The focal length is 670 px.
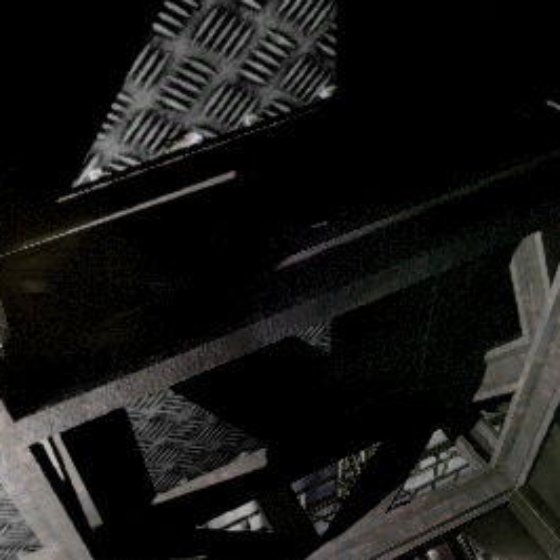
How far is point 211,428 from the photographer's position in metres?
3.33

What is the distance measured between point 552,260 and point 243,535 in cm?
193

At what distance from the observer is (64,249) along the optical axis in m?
1.95

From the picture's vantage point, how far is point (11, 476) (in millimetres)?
1587

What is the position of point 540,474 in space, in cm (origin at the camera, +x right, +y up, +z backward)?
(117, -91, -330)

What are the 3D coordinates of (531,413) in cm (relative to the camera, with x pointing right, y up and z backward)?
(110, -60, -319)

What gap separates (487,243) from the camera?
1920 millimetres

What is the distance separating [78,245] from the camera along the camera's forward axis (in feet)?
6.40

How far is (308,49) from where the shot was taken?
2218 mm

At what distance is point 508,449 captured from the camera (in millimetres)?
3450

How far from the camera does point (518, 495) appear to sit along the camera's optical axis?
11.1 ft

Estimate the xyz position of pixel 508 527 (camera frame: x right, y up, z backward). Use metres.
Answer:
(1.08, -1.20, -3.43)

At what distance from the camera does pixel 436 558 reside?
343cm
